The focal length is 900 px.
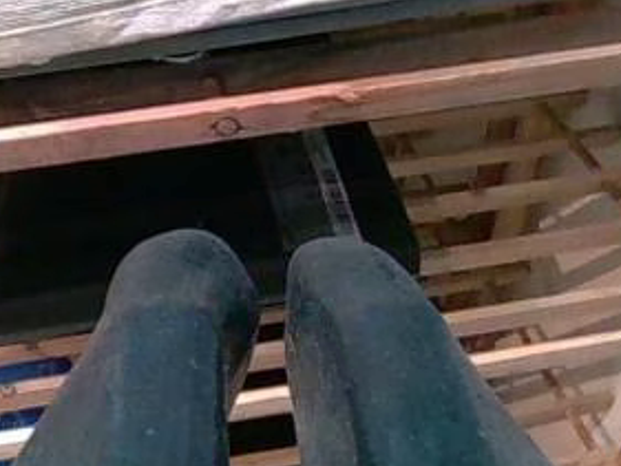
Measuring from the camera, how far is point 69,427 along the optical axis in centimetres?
6.4

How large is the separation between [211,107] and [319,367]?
0.25 metres

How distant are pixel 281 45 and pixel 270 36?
2.3 cm

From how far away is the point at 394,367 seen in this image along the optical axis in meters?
0.07

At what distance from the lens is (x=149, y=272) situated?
3.46 inches

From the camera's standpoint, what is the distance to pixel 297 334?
0.10 m

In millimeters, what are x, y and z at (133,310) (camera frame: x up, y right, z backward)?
(-7, -15, -77)

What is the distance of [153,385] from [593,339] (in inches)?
19.16

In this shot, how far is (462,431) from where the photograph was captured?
6.5 centimetres

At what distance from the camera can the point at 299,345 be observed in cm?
9.4

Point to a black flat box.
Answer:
(135, 226)

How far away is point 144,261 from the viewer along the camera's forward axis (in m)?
0.09

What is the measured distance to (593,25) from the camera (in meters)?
0.37

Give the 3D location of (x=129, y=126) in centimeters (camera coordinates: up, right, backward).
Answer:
(3.7, -6.4, -31.2)

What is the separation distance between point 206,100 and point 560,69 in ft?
0.43
